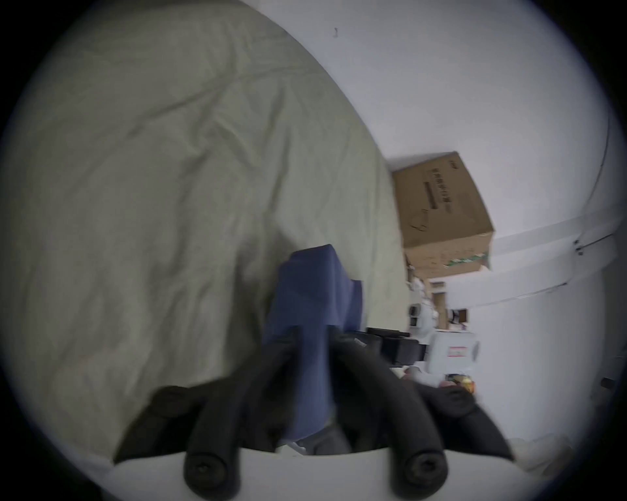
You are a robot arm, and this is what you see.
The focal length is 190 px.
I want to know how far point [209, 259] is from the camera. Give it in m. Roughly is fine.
0.15
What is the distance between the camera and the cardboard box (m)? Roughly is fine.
0.78
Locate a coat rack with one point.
not in this picture
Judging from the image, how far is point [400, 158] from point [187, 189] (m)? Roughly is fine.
1.24
